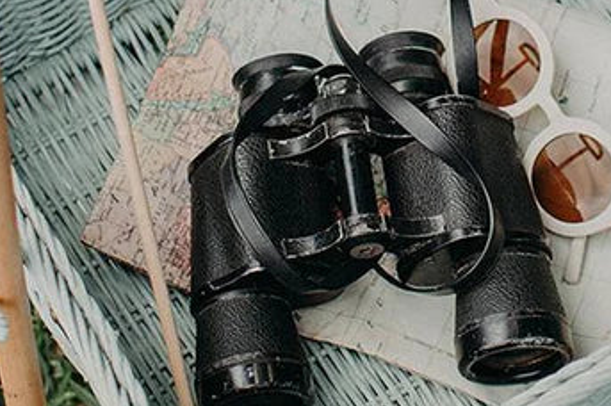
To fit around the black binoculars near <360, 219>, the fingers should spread 0.17m.
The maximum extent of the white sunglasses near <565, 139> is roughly 0.12m.
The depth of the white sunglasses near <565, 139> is 1.34m.
